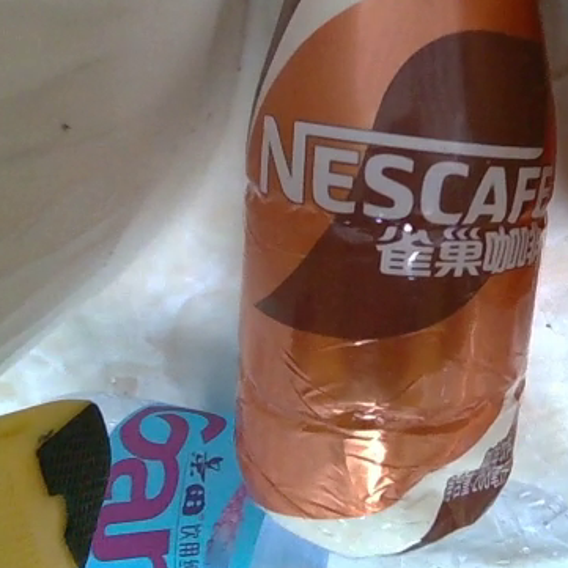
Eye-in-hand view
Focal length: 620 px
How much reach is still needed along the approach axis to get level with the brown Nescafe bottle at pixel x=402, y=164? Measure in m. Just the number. 0.013
